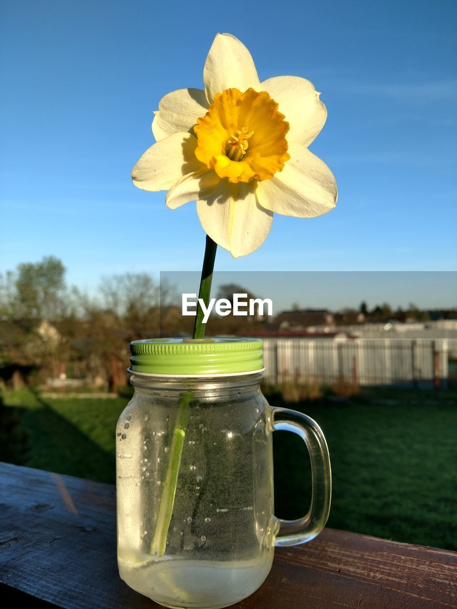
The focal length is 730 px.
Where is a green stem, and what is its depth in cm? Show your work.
Pixel: (182, 417)
Endpoints: (157, 554), (211, 240)
Size in pixels = sqrt((211 - 157)^2 + (554 - 240)^2) = 319 px
Physical size: about 16.9 cm
Distance = focal length * physical size / size in pixels = 730 * 16.9 / 319 = 38.7 cm
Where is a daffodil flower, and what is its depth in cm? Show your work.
Pixel: (239, 149)
Endpoints: (206, 58), (269, 231)
Size in pixels = sqrt((269 - 206)^2 + (231 - 58)^2) = 184 px
Physical size: about 9.7 cm
Distance = focal length * physical size / size in pixels = 730 * 9.7 / 184 = 38.5 cm
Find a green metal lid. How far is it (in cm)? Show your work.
Pixel: (197, 356)
Endpoints: (131, 357), (261, 356)
Size in pixels = sqrt((261 - 131)^2 + (357 - 356)^2) = 130 px
Physical size: about 7.0 cm
Distance = focal length * physical size / size in pixels = 730 * 7.0 / 130 = 39.3 cm
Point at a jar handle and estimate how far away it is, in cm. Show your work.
Pixel: (318, 476)
Endpoints: (303, 415), (308, 540)
Size in pixels = sqrt((308 - 303)^2 + (540 - 415)^2) = 125 px
Physical size: about 7.2 cm
Distance = focal length * physical size / size in pixels = 730 * 7.2 / 125 = 42.0 cm
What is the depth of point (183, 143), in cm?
38.9
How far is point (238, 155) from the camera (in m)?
0.387
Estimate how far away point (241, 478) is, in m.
0.400
